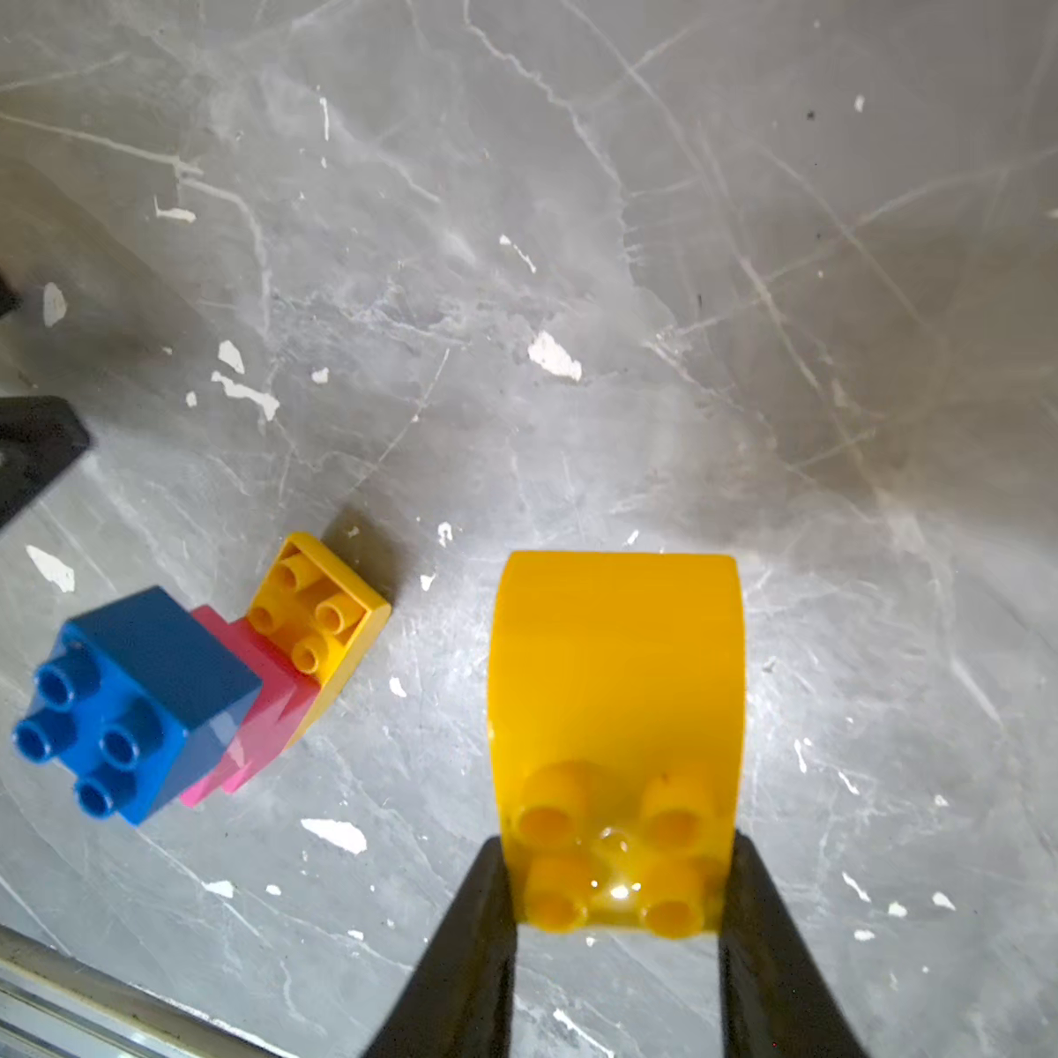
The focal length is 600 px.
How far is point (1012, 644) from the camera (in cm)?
15.3
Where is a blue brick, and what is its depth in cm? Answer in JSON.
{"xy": [144, 692], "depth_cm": 11.5}
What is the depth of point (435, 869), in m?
0.216
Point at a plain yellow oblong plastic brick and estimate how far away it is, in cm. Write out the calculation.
Pixel: (620, 633)
Opposite edges: (612, 925), (619, 553)
Size in the image = √((619 - 612)² + (925 - 553)²) = 372 px
Actual size ≈ 4.9 cm
Distance from the camera = focal length · actual size / size in the image = 600 · 4.9 / 372 = 7.9 cm
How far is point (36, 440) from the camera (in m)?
0.141
